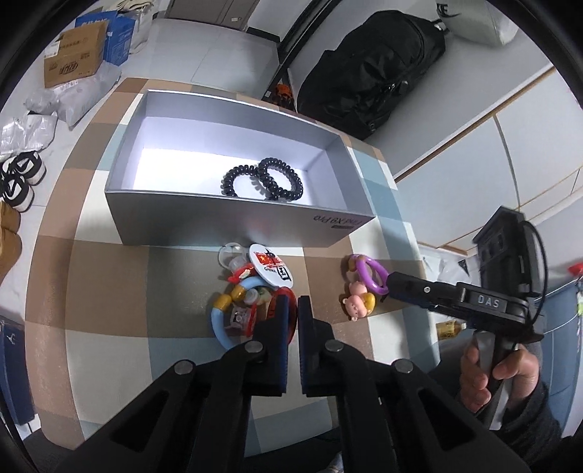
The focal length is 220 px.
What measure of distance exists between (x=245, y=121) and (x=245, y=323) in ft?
0.513

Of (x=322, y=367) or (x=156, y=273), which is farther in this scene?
(x=156, y=273)

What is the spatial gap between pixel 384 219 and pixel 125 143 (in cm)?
29.7

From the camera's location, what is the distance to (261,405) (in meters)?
0.128

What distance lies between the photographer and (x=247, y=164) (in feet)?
0.667

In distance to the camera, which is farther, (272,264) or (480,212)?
(480,212)

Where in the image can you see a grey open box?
(237, 218)

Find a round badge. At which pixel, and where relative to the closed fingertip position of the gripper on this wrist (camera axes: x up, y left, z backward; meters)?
(270, 263), offset (0.024, 0.014, -0.028)

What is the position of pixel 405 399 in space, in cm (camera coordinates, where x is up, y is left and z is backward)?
(-4.6, -3.4, -5.0)

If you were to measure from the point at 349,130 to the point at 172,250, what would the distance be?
0.491 metres

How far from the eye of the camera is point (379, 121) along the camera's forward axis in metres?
0.452

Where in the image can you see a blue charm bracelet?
(234,313)

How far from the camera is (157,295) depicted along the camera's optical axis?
12.6 cm

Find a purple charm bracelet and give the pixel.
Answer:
(368,277)

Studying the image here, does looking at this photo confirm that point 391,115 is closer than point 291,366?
No

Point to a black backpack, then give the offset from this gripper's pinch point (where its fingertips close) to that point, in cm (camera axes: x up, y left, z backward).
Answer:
[368,68], offset (41.5, -16.3, -20.9)

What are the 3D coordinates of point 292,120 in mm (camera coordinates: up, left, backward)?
(111, -1, -173)

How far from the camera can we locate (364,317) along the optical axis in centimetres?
20.5

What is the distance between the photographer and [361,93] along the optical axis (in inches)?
15.51

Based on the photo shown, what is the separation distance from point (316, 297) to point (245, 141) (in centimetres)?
15.2

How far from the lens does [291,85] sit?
3.391 feet

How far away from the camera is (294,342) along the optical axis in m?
0.161
